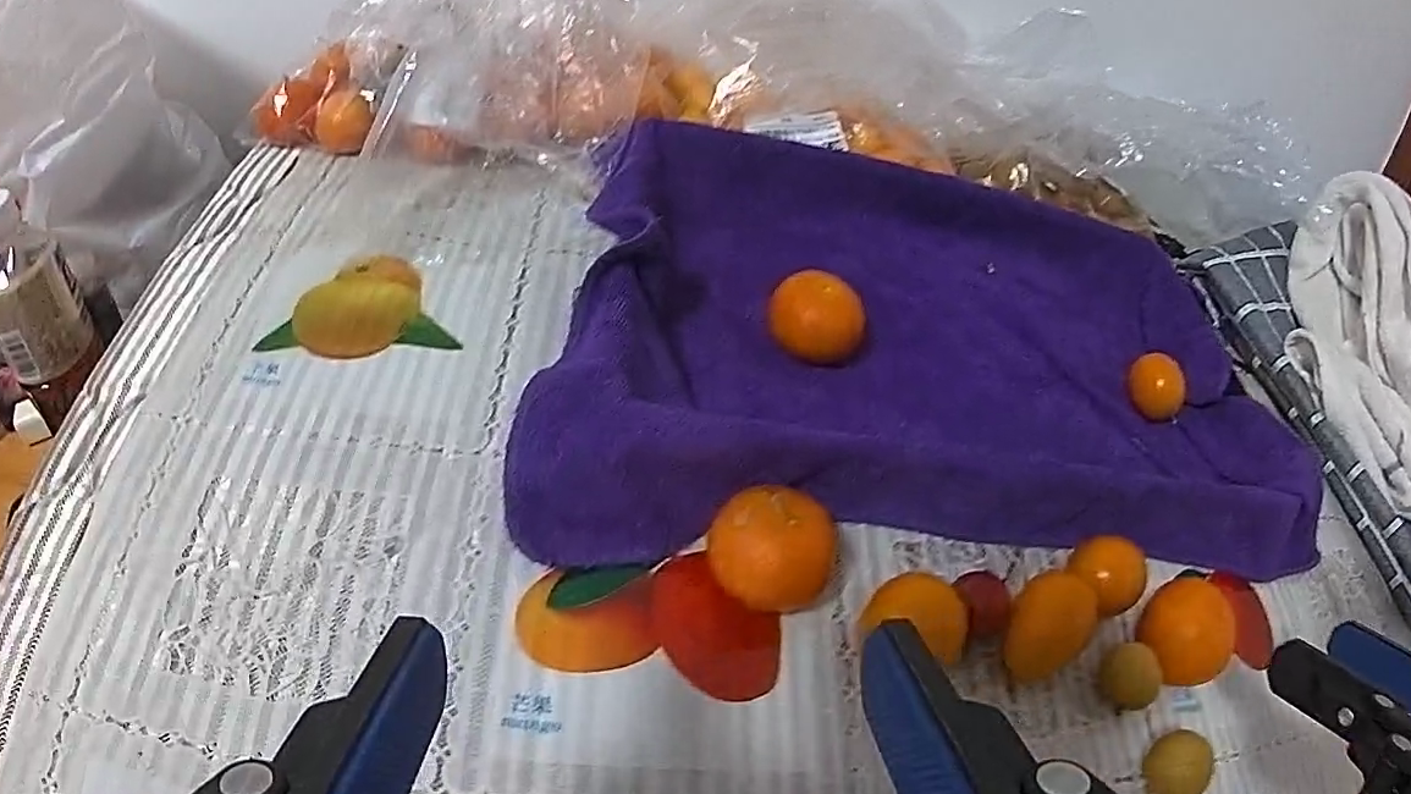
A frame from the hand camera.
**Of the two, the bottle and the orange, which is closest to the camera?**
The orange.

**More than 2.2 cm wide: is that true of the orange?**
Yes.

